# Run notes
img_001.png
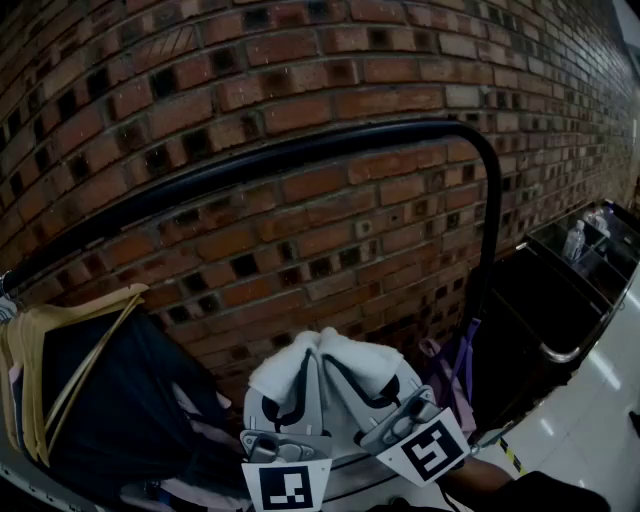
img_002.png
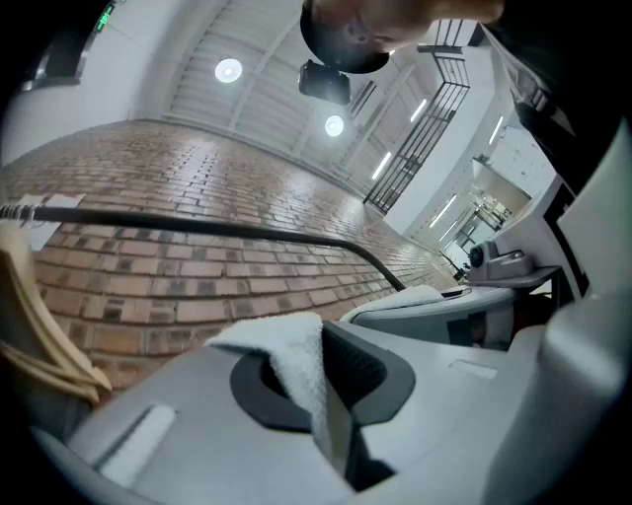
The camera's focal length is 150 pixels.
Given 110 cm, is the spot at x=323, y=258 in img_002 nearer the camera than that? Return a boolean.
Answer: true
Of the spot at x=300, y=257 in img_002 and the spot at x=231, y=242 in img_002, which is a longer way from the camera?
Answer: the spot at x=300, y=257 in img_002
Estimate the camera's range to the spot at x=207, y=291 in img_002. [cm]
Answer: 30.4 cm
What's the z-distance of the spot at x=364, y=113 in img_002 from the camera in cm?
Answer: 364.2 cm
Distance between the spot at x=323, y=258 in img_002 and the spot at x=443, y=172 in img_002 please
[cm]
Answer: 369.7 cm
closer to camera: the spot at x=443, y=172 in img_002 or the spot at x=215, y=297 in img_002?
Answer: the spot at x=215, y=297 in img_002
